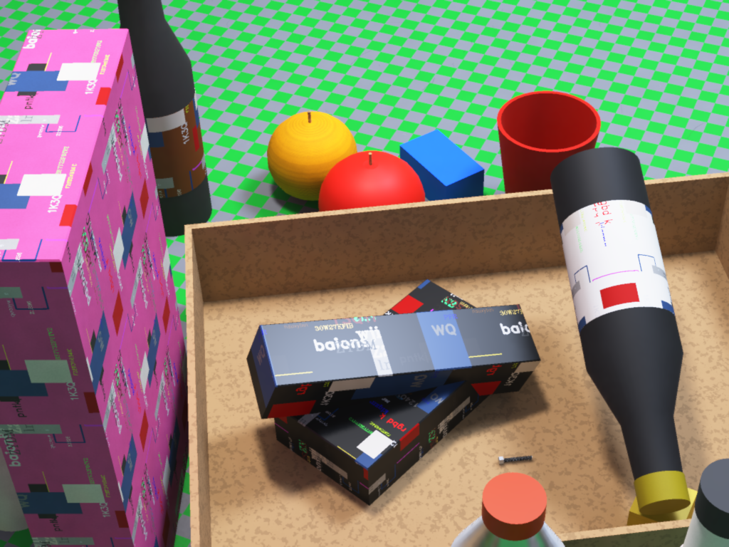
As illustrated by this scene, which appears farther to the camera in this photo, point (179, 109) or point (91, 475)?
point (179, 109)

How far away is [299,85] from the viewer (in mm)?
1173

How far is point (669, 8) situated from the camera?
4.099ft

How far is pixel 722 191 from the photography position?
94.9 cm

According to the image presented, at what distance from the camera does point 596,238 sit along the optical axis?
0.81m

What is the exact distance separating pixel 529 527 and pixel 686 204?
16.73 inches

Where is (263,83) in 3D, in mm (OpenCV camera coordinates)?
(-92, -172, 1176)

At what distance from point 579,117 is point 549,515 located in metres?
0.33

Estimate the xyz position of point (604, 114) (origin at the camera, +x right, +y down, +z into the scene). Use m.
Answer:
(0.209, -0.138, 1.126)

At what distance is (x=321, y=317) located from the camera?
94.8cm

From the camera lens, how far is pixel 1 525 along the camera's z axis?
2.675ft

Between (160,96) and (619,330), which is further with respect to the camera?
(160,96)

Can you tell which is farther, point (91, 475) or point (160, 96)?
point (160, 96)

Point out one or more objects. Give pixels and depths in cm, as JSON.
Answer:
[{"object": "cup", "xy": [544, 131], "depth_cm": 101.8}, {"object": "block", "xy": [443, 167], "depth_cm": 102.9}]

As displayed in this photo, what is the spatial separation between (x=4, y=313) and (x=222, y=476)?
300mm

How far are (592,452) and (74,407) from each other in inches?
14.70

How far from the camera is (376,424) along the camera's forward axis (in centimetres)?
82.3

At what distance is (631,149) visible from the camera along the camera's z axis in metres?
1.09
